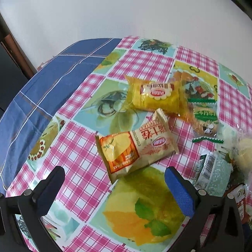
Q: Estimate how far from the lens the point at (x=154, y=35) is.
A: 28.9 cm.
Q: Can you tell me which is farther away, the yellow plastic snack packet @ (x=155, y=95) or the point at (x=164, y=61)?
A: The point at (x=164, y=61).
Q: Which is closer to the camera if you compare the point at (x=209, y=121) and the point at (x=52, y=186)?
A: The point at (x=52, y=186).
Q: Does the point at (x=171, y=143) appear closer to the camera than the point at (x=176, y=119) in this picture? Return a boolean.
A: True
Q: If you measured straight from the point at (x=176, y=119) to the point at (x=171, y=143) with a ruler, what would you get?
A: 6.4 cm.
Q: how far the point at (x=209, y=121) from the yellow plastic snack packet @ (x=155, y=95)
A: 9.7 cm.
